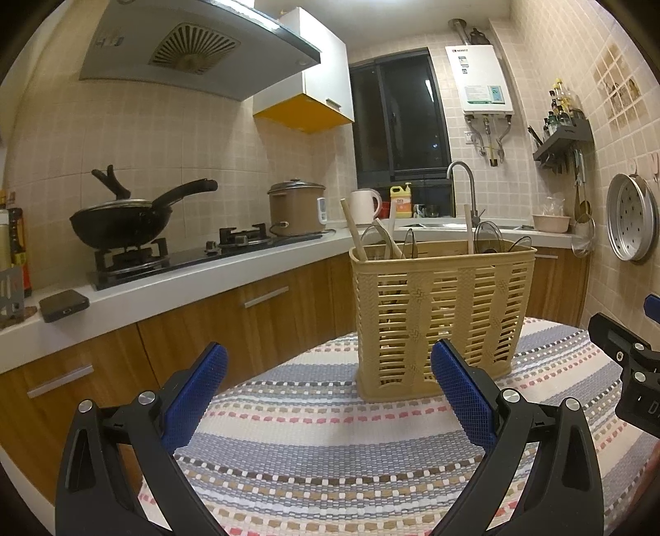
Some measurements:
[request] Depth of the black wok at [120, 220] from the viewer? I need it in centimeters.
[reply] The black wok at [120, 220] sits about 40.8 centimeters away.
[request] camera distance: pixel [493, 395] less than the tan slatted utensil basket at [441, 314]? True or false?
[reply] true
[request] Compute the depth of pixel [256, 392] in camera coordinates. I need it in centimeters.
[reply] It's 25.9 centimeters away.
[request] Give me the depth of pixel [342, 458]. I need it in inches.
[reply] Pixel [342, 458] sits about 6.7 inches away.
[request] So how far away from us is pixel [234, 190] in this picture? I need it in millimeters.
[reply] It's 1127 millimeters away.
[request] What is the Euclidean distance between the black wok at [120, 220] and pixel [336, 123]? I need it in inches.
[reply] Somewhere around 55.4 inches.
